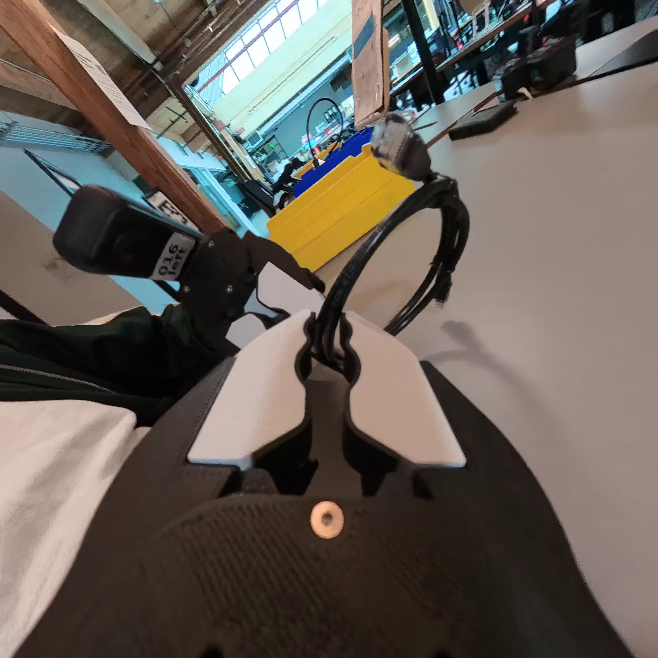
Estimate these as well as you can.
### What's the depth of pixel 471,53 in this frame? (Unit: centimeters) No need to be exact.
Judging by eye, pixel 471,53 is 216 cm from the camera.

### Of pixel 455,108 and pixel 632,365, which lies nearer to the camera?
Checking pixel 455,108 against pixel 632,365, the one with less depth is pixel 632,365.

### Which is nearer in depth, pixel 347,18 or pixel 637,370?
Looking at pixel 347,18 and pixel 637,370, what sits nearer the lens is pixel 637,370.

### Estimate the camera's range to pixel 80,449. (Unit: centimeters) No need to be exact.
The estimated depth of pixel 80,449 from the camera is 24 cm.

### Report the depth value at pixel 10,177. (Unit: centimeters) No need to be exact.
Relative to the camera, pixel 10,177 sits at a depth of 308 cm.

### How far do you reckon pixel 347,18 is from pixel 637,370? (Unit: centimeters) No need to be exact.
The 3D distance between pixel 347,18 and pixel 637,370 comes to 728 cm.

